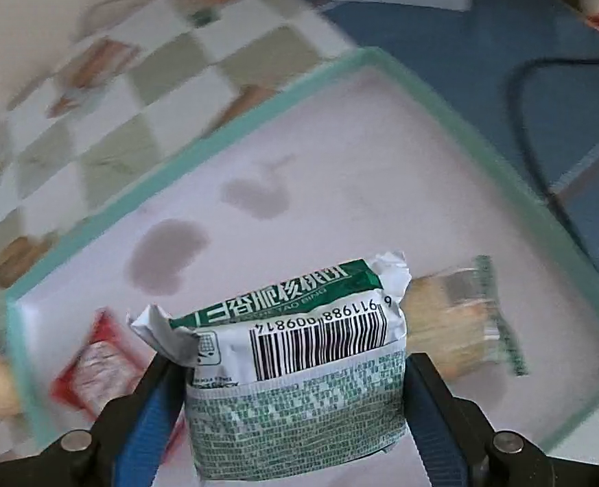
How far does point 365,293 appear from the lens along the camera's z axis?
98 millimetres

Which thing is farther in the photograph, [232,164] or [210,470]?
[232,164]

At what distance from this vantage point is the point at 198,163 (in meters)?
0.241

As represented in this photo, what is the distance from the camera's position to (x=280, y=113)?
244 millimetres

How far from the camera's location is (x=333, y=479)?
18.0cm

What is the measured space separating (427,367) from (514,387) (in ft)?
0.378

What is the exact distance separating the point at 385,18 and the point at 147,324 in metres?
0.286

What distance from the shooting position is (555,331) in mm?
181

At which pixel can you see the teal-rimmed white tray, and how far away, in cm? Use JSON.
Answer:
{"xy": [506, 188], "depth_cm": 19.7}

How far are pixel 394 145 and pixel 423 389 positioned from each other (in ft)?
0.570

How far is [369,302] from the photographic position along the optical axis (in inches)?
3.81

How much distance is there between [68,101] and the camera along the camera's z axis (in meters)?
0.325

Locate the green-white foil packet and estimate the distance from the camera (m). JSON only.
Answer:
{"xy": [294, 381], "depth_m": 0.091}

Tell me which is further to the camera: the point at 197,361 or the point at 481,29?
the point at 481,29

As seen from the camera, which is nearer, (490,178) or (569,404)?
(569,404)

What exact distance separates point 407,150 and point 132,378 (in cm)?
19.4

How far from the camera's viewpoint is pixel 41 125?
0.323 metres

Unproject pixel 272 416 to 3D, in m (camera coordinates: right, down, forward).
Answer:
(-0.006, 0.040, 0.091)

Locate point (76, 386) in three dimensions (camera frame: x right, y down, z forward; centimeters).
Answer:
(-12.0, 7.7, 19.6)
